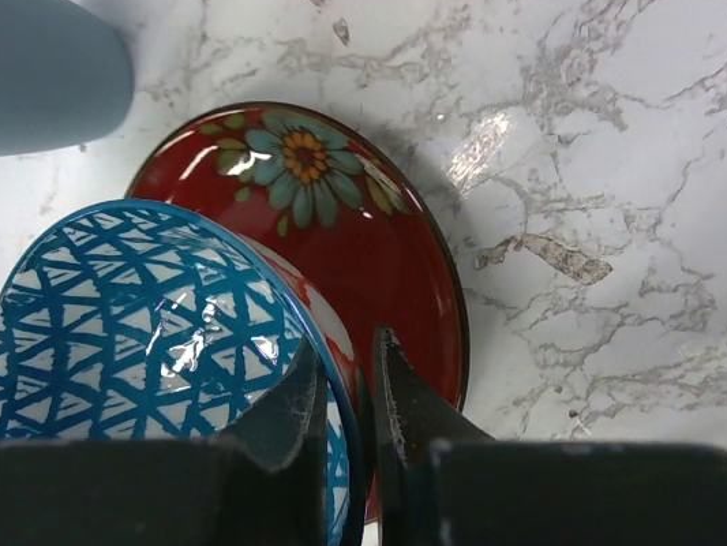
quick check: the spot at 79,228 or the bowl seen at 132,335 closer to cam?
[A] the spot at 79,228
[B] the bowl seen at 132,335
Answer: A
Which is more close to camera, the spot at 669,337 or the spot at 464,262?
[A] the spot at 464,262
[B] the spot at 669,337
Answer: B
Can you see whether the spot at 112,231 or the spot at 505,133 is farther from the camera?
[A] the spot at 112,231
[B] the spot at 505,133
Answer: B
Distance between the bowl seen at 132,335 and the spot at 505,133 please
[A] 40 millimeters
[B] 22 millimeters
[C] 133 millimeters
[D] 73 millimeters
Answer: C
